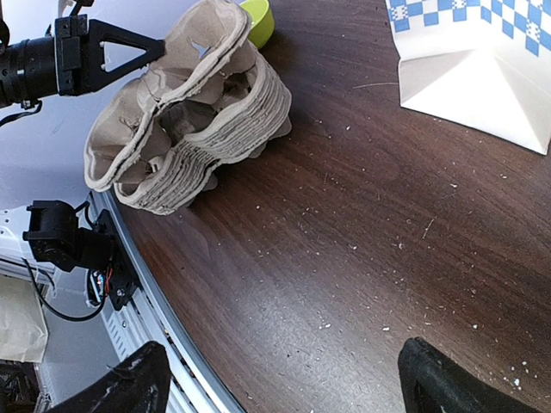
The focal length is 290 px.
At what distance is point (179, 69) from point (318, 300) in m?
0.252

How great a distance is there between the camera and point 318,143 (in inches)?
11.80

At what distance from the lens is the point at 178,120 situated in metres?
0.255

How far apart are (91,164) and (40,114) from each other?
326mm

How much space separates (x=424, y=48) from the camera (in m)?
0.185

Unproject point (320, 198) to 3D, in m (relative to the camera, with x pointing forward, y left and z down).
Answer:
(0.278, -0.039, -0.006)

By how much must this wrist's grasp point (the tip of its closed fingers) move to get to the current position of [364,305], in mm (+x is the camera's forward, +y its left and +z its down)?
(133, -68, 29)

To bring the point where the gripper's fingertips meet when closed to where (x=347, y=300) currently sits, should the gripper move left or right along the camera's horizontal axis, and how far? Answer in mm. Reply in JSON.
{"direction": "right", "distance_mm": 55}

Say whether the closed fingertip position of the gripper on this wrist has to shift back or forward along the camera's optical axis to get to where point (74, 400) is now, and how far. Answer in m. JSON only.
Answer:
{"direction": "back", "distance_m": 0.041}

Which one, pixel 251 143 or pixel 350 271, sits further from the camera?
pixel 251 143

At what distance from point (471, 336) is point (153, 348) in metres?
0.214

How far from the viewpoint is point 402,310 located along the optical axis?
0.209 metres

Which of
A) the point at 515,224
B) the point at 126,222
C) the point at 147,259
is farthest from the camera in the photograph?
the point at 126,222

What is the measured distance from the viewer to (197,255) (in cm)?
33.3

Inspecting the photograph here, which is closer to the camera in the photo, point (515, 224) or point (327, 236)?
point (515, 224)

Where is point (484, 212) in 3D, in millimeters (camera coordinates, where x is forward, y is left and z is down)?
(198, -166, 7)

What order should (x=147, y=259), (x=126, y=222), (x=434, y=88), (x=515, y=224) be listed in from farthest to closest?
1. (x=126, y=222)
2. (x=147, y=259)
3. (x=434, y=88)
4. (x=515, y=224)

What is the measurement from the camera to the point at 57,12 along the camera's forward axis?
6.52 inches

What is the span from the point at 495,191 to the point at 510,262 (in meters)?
0.060

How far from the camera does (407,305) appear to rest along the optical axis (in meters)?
0.208

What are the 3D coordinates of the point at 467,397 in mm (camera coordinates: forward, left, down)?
(51, -47, 48)

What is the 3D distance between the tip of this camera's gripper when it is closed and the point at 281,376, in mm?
177

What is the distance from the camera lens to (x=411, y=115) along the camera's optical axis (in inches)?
10.12

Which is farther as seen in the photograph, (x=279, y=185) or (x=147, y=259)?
(x=147, y=259)

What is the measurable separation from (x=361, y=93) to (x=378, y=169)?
9.5cm

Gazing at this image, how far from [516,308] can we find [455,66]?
0.659 ft

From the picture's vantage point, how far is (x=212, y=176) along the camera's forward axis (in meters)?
0.331
